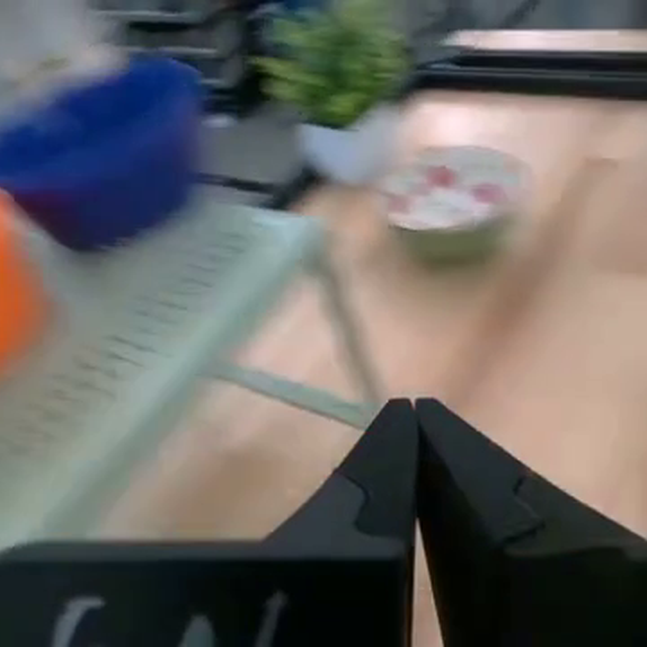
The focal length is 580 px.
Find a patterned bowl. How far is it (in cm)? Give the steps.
Location: (453, 191)
Edge pixels: (385, 203), (516, 203)
Size in the image = 516 − 385 = 131 px
Actual size ≈ 10.7 cm
Distance from the camera = focal length × actual size ÷ size in the image = 580 × 10.7 ÷ 131 = 47.4 cm
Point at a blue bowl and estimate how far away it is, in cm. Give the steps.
Location: (94, 159)
Edge pixels: (20, 205), (202, 107)
Size in the image = √((202 − 20)² + (205 − 107)²) = 207 px
Actual size ≈ 9.3 cm
Distance from the camera = focal length × actual size ÷ size in the image = 580 × 9.3 ÷ 207 = 26.1 cm
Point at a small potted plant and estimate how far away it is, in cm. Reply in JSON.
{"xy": [336, 65], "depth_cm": 50.1}
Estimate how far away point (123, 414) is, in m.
0.210
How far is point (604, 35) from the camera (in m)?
0.716
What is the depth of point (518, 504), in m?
0.065
